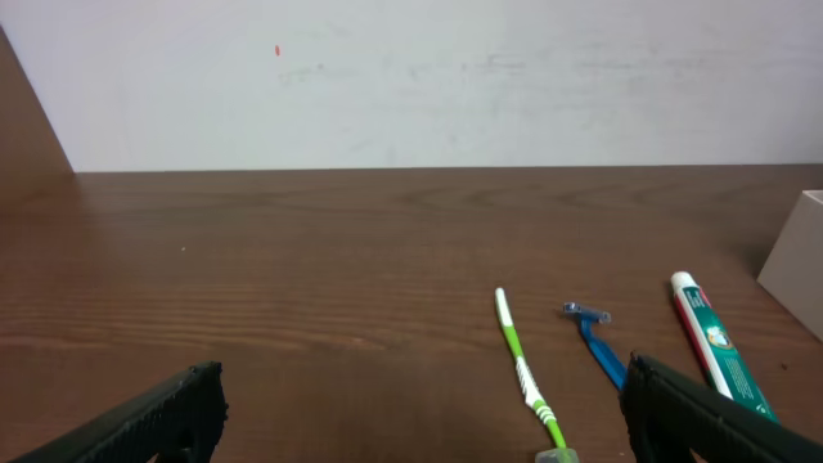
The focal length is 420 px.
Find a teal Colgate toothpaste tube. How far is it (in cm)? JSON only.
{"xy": [733, 381], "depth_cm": 27.0}
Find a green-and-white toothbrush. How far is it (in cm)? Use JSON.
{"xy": [538, 404], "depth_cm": 26.7}
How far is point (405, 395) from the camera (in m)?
0.285
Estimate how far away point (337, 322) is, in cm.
34.8
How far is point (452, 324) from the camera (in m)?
0.342
